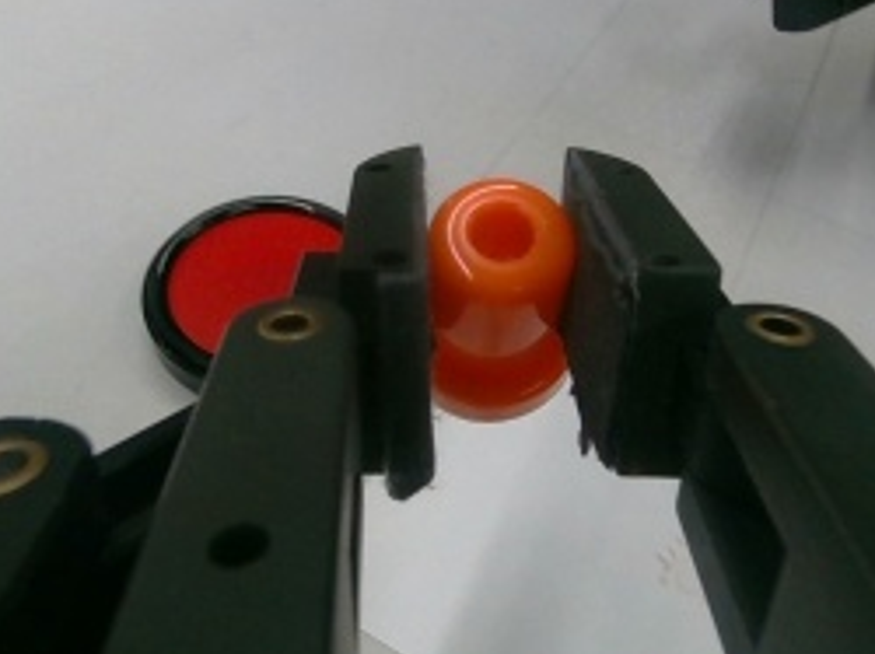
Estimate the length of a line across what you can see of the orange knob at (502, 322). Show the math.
True size ≈ 3.2 cm
Edge pixels: (502, 180), (502, 417)
Apparent size = 417 − 180 = 237 px
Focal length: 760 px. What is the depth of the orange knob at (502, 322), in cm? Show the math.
Depth = focal length × true size / apparent size = 760 × 3.2 / 237 = 10.3 cm
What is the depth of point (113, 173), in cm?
25.0
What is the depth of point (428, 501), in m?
0.189
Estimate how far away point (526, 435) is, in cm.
20.4
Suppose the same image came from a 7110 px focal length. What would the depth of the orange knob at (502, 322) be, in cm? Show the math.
Depth = focal length × true size / apparent size = 7110 × 3.2 / 237 = 96.0 cm
